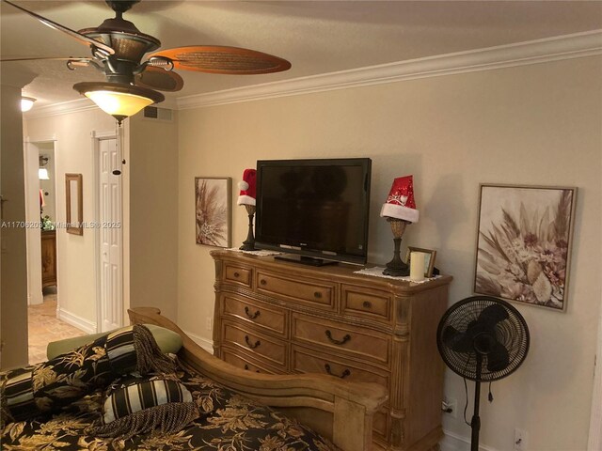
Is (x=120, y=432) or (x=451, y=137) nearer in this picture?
(x=120, y=432)

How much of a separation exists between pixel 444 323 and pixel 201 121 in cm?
306

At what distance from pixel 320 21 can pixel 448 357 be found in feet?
6.20

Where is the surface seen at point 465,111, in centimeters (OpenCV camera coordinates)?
(100, -70, 284)

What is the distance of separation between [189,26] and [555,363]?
104 inches

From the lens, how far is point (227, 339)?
3697 millimetres

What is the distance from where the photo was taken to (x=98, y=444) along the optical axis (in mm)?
1642

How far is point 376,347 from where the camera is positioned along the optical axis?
2.70 meters

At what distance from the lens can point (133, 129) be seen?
438 centimetres

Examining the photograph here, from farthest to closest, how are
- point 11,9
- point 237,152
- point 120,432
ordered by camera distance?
point 237,152, point 11,9, point 120,432

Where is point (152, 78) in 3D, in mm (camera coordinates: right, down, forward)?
(-687, -682, 2160)

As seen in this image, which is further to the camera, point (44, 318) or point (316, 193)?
point (44, 318)

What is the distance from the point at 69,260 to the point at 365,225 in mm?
4171

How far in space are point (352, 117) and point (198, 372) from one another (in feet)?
6.74

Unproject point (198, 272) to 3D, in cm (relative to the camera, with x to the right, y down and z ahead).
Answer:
(-103, 48, 470)

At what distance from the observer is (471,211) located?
2.83 m

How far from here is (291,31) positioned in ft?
8.03

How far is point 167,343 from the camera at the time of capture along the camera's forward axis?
2.28 meters

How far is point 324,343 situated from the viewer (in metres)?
2.96

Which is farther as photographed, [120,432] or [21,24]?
[21,24]

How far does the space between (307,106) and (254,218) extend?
106cm

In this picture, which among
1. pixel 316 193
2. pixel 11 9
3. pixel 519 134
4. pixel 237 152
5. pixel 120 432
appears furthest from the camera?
pixel 237 152

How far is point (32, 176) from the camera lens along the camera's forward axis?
600cm
